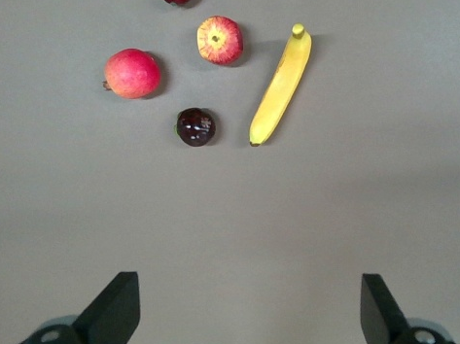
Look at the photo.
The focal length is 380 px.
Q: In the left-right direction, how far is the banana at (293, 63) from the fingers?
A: 0.039 metres to the right
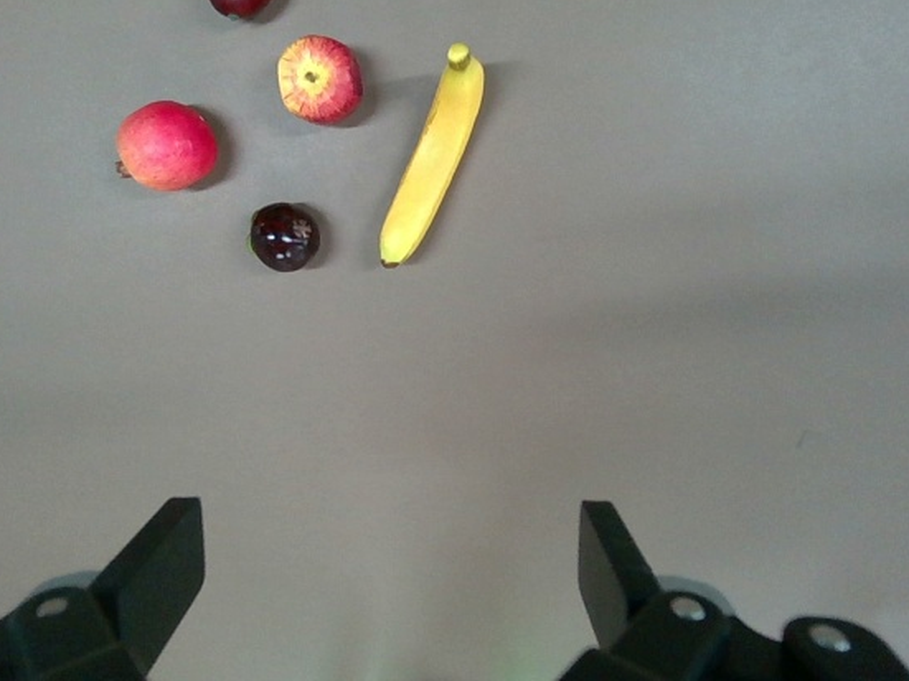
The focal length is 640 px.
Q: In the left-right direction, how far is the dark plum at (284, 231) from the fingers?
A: 0.115 metres to the left
